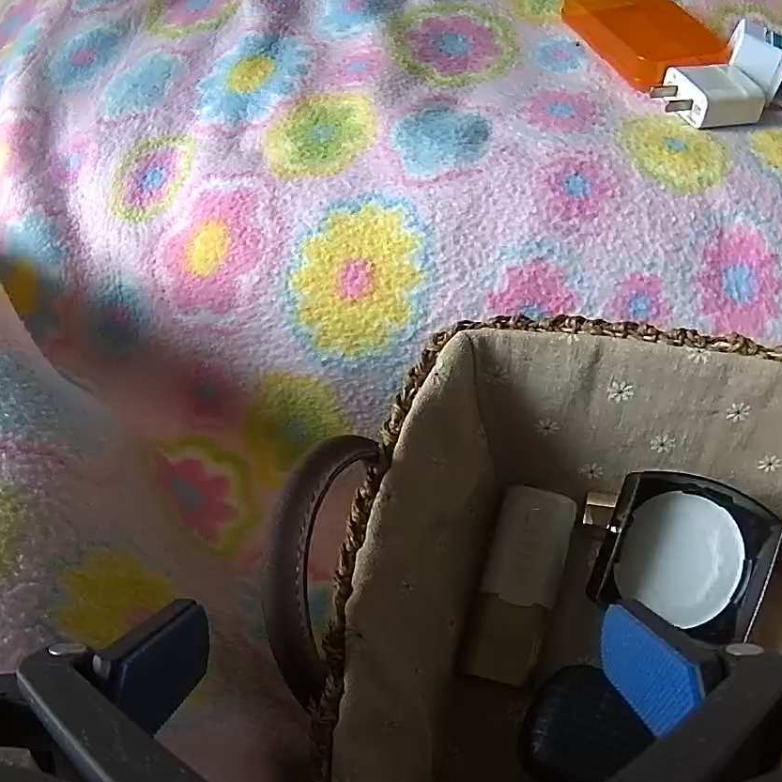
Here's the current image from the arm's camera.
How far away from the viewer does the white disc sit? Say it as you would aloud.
Twenty-six centimetres

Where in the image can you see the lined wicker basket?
713,397

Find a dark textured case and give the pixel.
578,726

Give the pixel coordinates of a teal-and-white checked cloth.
Not in this picture

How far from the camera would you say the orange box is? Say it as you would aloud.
Twenty-nine centimetres

